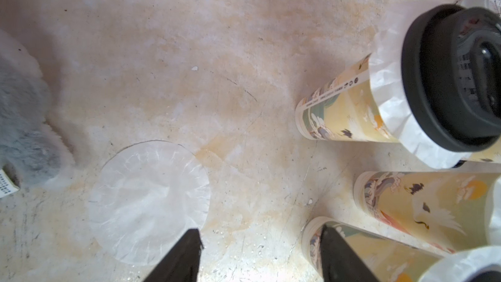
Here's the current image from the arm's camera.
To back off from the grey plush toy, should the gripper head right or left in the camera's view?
right

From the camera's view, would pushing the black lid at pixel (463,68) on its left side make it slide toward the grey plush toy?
no

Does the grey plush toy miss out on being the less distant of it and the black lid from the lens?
yes

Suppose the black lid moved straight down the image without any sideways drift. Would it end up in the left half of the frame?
no

